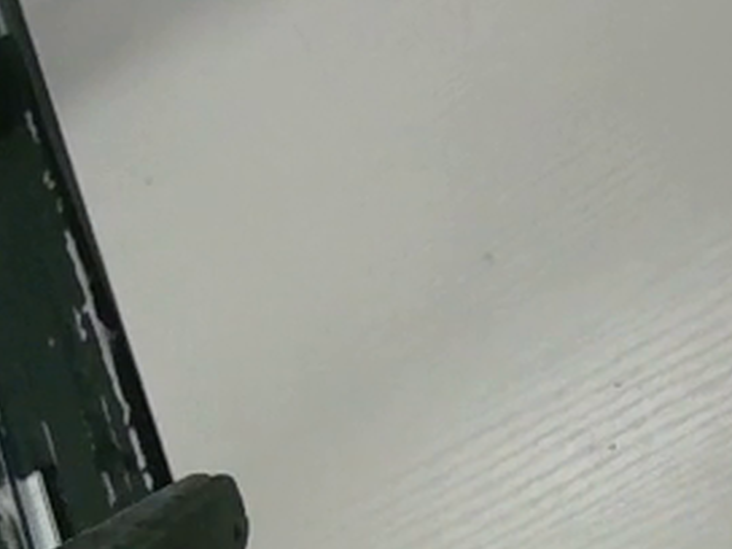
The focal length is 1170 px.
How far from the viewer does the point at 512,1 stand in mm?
444

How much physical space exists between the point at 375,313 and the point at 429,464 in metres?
0.062

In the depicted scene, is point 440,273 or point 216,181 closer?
point 440,273

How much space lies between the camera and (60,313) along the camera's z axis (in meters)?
0.513

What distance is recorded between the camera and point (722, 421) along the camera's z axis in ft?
1.161

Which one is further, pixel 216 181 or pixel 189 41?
pixel 189 41

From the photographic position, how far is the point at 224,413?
0.457 meters

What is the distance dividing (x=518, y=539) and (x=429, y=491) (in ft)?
0.126

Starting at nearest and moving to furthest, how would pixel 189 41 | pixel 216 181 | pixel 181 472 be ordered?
pixel 181 472 < pixel 216 181 < pixel 189 41

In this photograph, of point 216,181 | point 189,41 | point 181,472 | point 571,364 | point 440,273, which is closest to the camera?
point 571,364

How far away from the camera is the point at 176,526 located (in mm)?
131

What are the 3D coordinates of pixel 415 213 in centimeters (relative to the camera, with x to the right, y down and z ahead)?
(2.0, -2.2, 43.8)

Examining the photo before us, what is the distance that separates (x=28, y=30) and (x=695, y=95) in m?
0.328

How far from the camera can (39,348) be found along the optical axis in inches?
20.26

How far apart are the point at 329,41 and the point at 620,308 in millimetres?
174

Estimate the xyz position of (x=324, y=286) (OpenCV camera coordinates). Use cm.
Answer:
(-1.4, 0.5, 45.0)

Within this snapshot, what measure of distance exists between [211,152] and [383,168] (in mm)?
84

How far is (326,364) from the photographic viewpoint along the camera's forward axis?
439 millimetres

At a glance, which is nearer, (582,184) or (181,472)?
(582,184)

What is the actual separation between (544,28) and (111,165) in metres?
0.201

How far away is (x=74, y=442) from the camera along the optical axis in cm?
49.0

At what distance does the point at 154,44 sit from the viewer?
1.757 ft

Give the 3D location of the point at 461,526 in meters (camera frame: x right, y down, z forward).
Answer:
(0.033, 0.086, 0.392)
